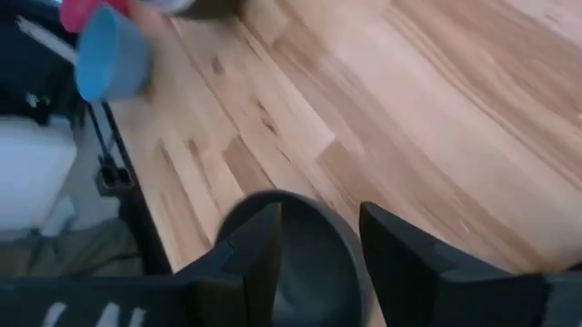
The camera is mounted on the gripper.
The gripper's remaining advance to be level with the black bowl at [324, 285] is 4.6 in.
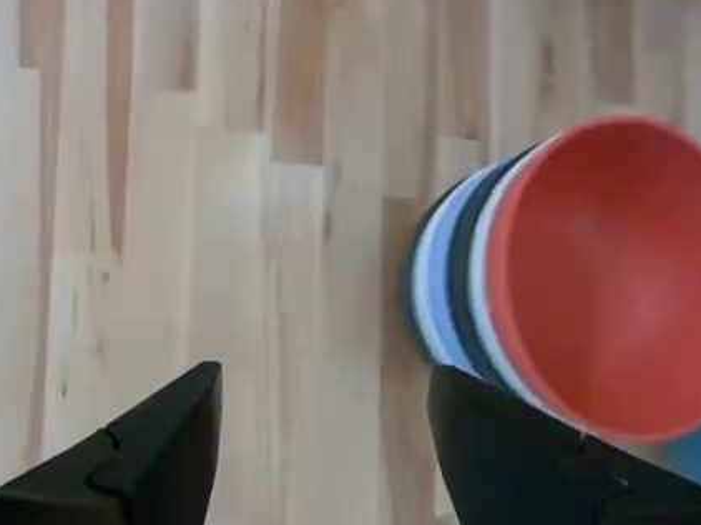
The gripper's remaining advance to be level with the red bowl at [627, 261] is 8.0 in.
